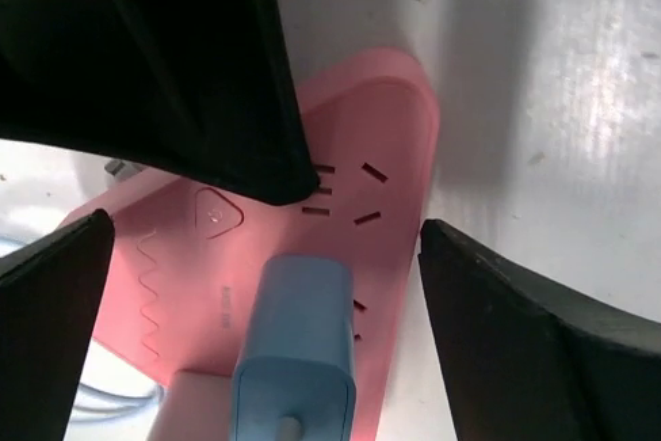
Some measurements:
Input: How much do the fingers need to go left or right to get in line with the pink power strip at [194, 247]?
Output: 2.0 cm left
